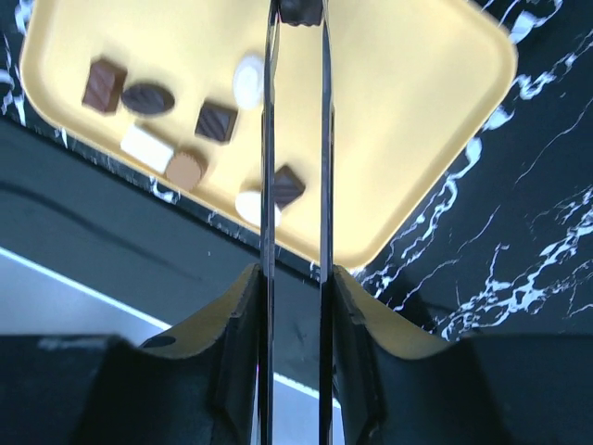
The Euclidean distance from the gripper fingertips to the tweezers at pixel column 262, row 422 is 5.6 cm.
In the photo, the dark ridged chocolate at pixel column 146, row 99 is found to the left of the gripper.
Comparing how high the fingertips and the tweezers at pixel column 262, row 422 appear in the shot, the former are higher.
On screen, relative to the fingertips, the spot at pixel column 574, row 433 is lower.
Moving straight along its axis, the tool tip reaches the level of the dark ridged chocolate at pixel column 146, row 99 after 15.7 cm.
